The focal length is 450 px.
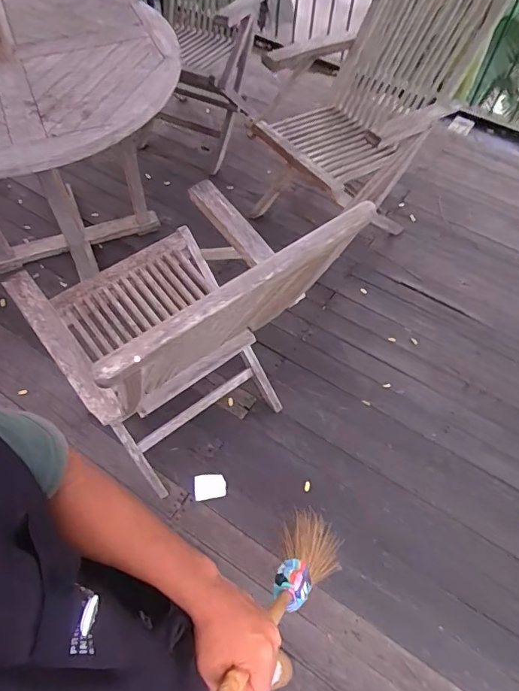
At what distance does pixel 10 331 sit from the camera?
1.741m

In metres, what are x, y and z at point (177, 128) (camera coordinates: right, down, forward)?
(-0.430, -1.125, 2.370)

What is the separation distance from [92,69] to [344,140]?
0.919 m

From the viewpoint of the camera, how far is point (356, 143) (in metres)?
1.718

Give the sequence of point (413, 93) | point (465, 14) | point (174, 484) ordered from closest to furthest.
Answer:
point (174, 484) → point (465, 14) → point (413, 93)

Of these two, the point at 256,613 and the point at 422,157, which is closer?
the point at 256,613

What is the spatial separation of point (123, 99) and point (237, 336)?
2.273 ft

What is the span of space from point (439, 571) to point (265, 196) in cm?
167.1

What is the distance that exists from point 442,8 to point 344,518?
5.712 feet

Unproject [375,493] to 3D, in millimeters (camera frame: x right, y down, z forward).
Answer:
(385, 493, 1479)

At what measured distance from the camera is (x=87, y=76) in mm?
1283

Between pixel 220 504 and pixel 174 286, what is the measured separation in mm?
705

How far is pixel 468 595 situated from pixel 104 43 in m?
1.915

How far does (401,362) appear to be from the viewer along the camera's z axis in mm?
1743

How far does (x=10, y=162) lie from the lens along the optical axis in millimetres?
1033

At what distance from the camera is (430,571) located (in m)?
1.351

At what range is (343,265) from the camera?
1958mm

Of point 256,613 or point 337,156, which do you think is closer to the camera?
point 256,613

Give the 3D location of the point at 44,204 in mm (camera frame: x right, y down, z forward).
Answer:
(-981, -641, 2040)

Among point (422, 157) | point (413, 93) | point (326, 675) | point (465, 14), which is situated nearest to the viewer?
point (326, 675)

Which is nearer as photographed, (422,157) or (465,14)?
(465,14)

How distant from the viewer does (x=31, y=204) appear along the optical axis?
2040 mm

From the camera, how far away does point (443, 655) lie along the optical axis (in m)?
1.224
